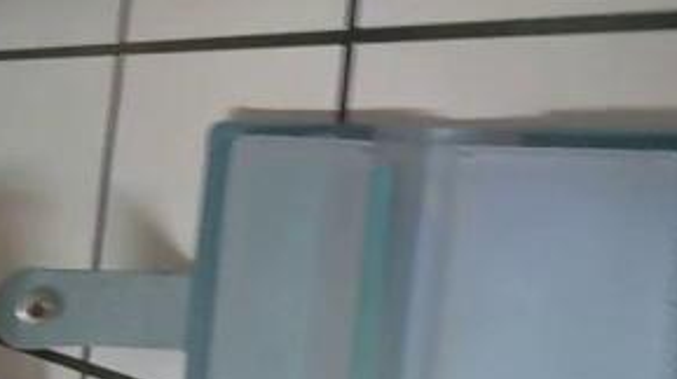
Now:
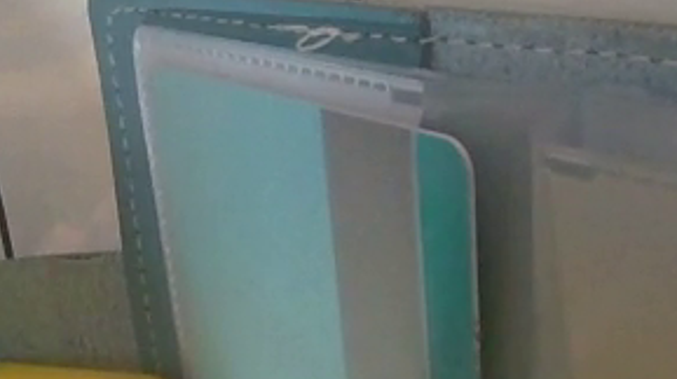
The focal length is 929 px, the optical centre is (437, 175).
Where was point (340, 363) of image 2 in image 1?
[308, 244]
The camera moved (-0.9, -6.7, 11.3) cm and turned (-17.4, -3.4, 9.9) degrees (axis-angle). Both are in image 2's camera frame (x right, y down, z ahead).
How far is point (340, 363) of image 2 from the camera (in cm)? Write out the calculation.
Same point in image 1: (308, 244)
Lens distortion: small
Without the rotation = (308, 244) rotated by (17.4, 3.4, -9.9) degrees = (351, -23)
Disparity in y = -23 - 363 = -386 px
Pixels from centre = -23 - 175 = -198 px
Depth = (focal length * move down - pixels from centre * move ahead) / disparity = (929 * (-6.7) - (-198) * 11.3) / (-386) = (-6224.3 - (-2237.4)) / (-386) = -3986.9 / (-386) = 10.3 cm
